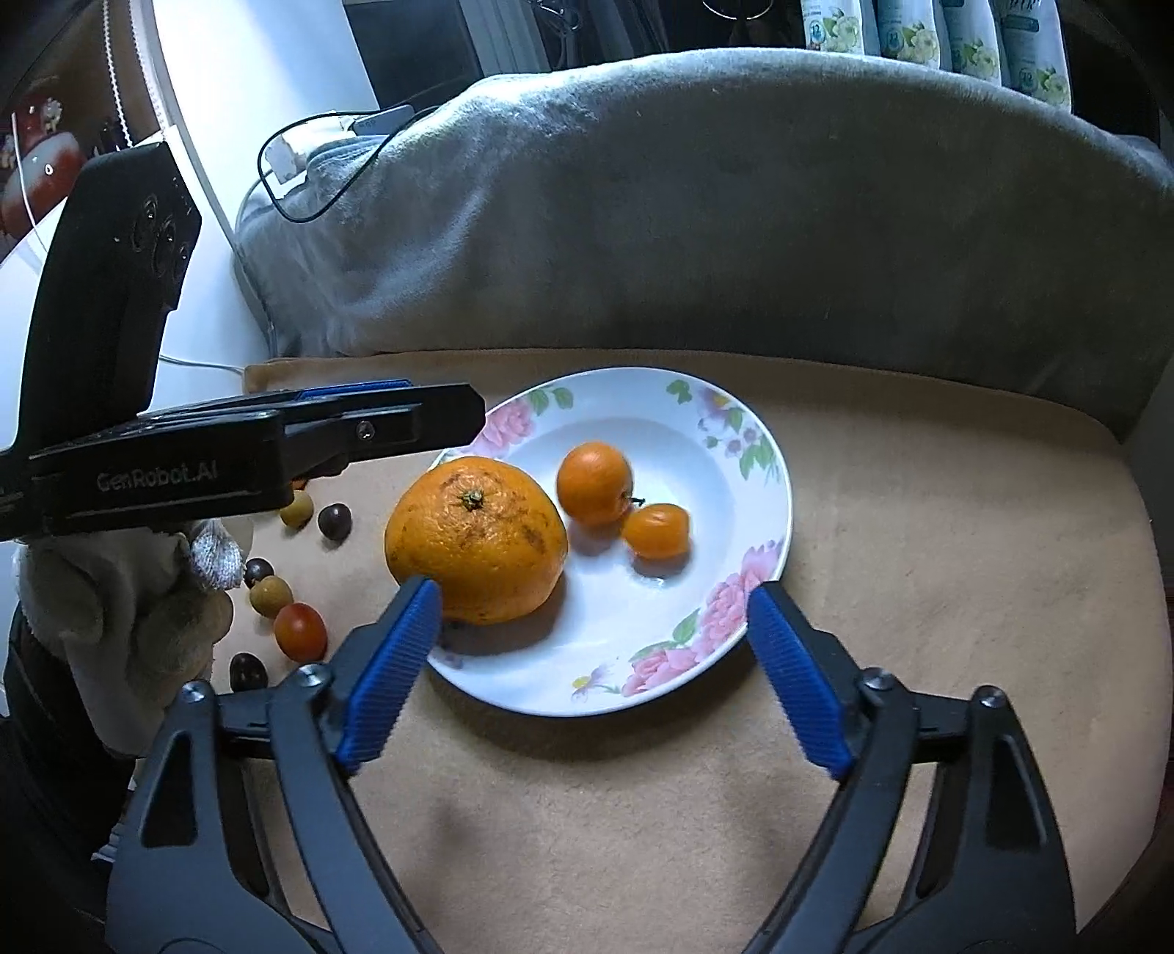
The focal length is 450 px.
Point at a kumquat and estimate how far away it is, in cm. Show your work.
Pixel: (657, 530)
Opposite edges: (621, 533), (690, 533)
Apparent size = 690 - 621 = 69 px
Actual size ≈ 2.9 cm
Depth = focal length · actual size / apparent size = 450 · 2.9 / 69 = 18.9 cm
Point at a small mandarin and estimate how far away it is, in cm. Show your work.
Pixel: (595, 483)
Opposite edges: (584, 528), (603, 442)
Apparent size = √((603 - 584)² + (528 - 442)²) = 88 px
Actual size ≈ 4.0 cm
Depth = focal length · actual size / apparent size = 450 · 4.0 / 88 = 20.5 cm
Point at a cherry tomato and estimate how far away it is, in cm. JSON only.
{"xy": [299, 630], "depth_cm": 18.6}
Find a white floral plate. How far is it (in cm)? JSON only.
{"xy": [764, 470], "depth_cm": 17.8}
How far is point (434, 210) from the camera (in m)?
0.244
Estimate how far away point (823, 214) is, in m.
0.169
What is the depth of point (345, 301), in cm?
32.0
